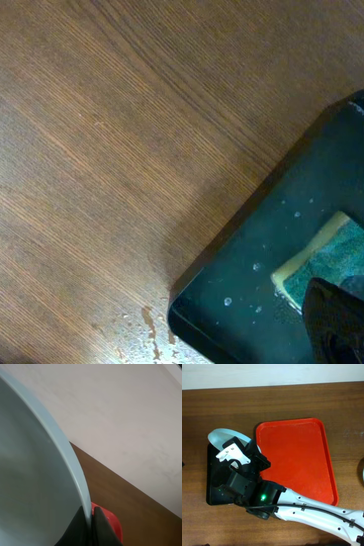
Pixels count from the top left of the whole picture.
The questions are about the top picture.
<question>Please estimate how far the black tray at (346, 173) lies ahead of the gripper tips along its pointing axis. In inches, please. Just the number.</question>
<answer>8.4</answer>
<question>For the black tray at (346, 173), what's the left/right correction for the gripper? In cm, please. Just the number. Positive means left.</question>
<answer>-19.3</answer>
